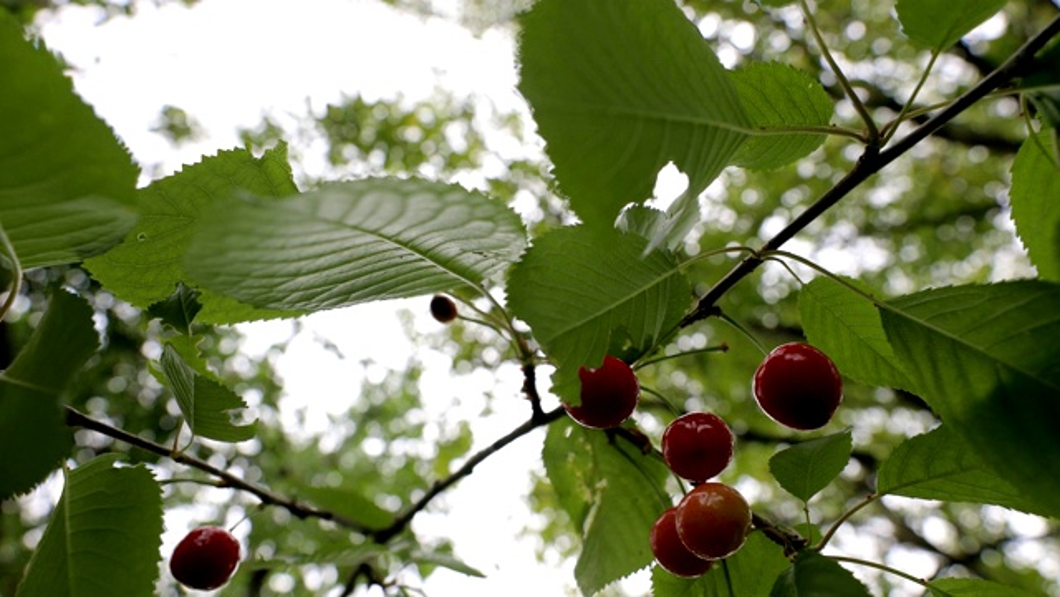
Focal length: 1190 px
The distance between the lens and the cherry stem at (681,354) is 31.2cm.
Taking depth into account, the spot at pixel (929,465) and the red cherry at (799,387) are 3.8cm apart.
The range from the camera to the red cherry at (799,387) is 27.0cm.
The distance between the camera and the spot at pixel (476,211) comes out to 22.9cm.
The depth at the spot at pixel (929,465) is 27.7cm.
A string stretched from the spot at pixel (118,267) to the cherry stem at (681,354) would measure 14.1cm.
